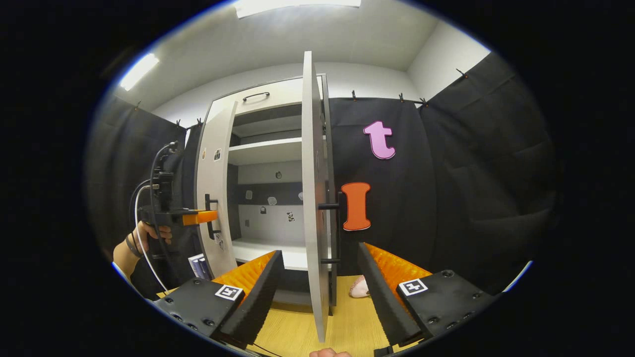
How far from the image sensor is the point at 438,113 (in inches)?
29.41

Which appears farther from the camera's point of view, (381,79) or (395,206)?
(381,79)

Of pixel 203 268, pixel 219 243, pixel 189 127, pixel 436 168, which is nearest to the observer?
pixel 219 243

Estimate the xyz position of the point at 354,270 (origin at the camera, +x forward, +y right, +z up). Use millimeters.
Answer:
(826, 226, -619)

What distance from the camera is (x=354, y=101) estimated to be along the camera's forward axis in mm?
988

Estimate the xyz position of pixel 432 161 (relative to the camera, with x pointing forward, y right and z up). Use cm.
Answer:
(80.4, 71.5, 15.1)

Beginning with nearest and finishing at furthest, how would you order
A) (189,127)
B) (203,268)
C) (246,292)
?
(246,292) < (203,268) < (189,127)

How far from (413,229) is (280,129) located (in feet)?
3.219

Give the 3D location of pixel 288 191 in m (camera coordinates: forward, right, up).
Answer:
(0.796, -0.153, -0.053)

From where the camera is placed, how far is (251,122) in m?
0.608

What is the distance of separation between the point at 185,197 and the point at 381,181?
1.471 m

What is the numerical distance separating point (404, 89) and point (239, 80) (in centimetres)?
224.5

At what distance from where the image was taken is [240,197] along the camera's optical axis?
0.828m

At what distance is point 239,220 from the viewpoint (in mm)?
812

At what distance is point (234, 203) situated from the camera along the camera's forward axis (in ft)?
2.569

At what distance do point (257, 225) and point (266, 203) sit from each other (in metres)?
0.156

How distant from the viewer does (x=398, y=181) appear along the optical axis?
84.7 centimetres

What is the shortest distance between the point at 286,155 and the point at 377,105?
2.610 ft

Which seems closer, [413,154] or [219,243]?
[219,243]

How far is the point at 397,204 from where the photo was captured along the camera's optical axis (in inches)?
32.79

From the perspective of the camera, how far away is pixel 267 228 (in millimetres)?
800

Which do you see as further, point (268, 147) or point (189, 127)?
point (189, 127)

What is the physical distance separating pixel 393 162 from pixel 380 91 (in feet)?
3.951
